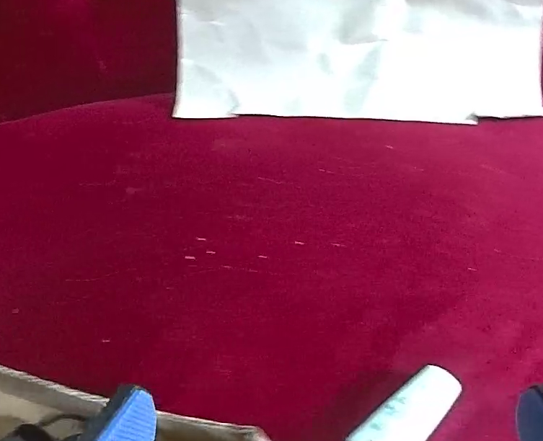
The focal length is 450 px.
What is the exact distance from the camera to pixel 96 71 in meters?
0.43

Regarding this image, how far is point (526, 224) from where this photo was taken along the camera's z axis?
24.8 cm

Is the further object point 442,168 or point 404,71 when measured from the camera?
point 404,71

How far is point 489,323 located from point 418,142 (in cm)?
14.8

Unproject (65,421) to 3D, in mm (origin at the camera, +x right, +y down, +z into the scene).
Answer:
(-125, 112, 222)

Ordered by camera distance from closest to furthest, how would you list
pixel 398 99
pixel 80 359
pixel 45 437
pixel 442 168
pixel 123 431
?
pixel 123 431 < pixel 45 437 < pixel 80 359 < pixel 442 168 < pixel 398 99

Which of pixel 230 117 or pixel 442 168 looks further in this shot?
pixel 230 117

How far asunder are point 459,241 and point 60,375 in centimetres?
26.2

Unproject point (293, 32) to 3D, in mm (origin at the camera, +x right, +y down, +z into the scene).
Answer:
(14, -156, 345)

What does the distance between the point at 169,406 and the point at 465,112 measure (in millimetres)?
296

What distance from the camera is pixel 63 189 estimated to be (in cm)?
35.2

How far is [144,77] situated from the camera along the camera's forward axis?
424 mm

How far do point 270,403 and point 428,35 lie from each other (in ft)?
0.98

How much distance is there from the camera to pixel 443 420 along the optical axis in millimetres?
192

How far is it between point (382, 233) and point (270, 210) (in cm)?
7.5

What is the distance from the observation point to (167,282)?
0.27 metres

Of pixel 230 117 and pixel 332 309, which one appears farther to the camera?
pixel 230 117

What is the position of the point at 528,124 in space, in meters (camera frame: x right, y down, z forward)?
(0.200, -0.081, 0.304)

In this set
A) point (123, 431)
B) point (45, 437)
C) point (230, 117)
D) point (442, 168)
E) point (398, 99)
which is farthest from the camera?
point (230, 117)

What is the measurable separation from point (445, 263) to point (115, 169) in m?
0.26

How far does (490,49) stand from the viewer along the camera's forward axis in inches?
12.48

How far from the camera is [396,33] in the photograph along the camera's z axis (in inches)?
12.98

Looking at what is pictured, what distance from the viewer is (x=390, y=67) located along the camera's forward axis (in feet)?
1.10
